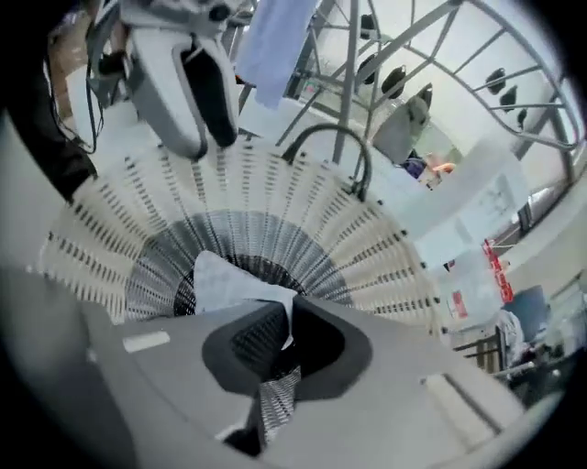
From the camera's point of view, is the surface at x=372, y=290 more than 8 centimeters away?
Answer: yep
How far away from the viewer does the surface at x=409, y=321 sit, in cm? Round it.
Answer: 13 centimeters
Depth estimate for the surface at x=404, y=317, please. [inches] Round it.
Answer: 5 inches
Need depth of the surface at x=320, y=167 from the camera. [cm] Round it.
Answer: 19 centimeters
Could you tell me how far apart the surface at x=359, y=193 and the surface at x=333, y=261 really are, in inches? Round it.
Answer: 5 inches
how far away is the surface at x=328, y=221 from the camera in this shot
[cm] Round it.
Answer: 23 centimeters
